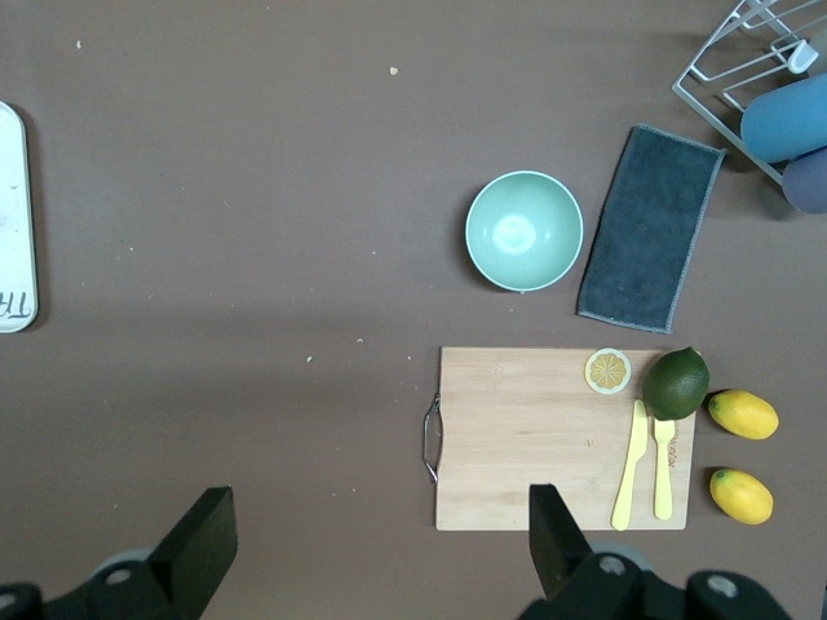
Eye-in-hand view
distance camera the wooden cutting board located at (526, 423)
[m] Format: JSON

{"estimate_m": 0.623}

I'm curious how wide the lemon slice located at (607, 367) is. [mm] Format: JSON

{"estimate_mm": 59}

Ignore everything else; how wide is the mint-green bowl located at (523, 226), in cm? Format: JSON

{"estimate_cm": 13.2}

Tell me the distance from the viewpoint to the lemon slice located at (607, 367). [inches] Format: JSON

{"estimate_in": 24.4}

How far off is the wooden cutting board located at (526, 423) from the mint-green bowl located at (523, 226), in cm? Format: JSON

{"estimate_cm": 24.2}

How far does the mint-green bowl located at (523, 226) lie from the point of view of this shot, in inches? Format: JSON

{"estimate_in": 23.6}

